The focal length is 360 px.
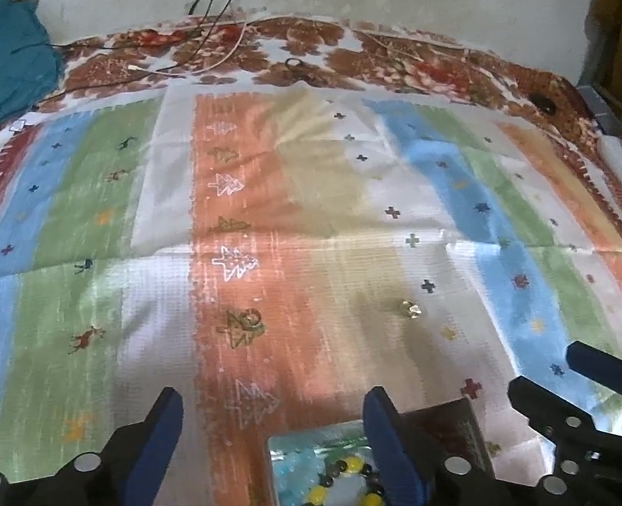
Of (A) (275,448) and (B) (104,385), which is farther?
(B) (104,385)

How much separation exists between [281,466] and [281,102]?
54.0 centimetres

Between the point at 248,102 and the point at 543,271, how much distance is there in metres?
0.511

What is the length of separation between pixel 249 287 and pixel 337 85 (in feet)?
1.733

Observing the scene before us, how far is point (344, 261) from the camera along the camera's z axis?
1.164 ft

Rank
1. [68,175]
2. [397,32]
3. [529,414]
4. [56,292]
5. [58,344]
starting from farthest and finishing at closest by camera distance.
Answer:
[397,32], [68,175], [56,292], [58,344], [529,414]

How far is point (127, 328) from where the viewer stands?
26.6cm

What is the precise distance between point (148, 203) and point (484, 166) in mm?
521

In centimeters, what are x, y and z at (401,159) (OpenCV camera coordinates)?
(13.4, -13.9, 50.4)

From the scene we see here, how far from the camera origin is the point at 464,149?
1.882ft

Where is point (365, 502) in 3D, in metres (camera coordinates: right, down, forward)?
(0.043, 0.170, 0.204)

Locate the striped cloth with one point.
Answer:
[162, 295]

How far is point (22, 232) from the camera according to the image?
0.321 metres

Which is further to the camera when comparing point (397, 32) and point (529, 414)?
point (397, 32)

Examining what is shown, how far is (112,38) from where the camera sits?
0.694 m

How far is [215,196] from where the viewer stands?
1.299 feet

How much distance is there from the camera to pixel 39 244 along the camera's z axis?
313mm

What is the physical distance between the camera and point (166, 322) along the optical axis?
10.95 inches
